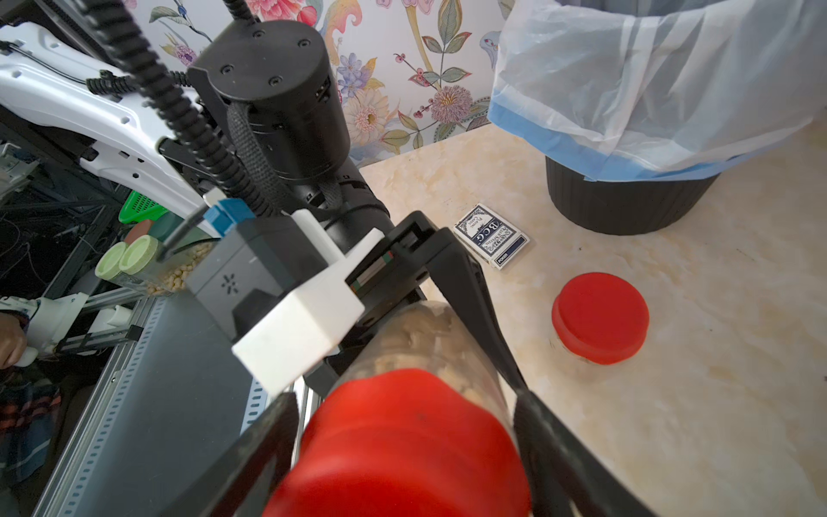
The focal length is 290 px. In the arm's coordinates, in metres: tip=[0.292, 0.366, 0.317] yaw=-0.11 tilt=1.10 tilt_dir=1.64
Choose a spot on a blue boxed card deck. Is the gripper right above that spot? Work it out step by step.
Blue boxed card deck: pixel (491, 235)
Spot straight below the gripper: (405, 412)
Gap right in the picture: about 0.043 m
Gap up in the picture: about 0.261 m
Picture right, in the arm's axes = (cos(yaw), sin(yaw)) = (cos(-0.11), sin(-0.11)) = (0.994, -0.110)
Picture up, in the arm's axes = (-sin(yaw), cos(yaw)) = (0.110, 0.994)
Move = gap right * picture right + gap up * picture up = 0.043 * (0.994, -0.110) + 0.261 * (0.110, 0.994) = (0.071, 0.255) m
Target = tip + move = (0.292, 0.366) + (0.071, 0.255) = (0.363, 0.621) m
Distance to move = sqrt(0.071^2 + 0.255^2) = 0.265 m
Lined up (within 0.02 m)? 0.265 >= 0.02, so no
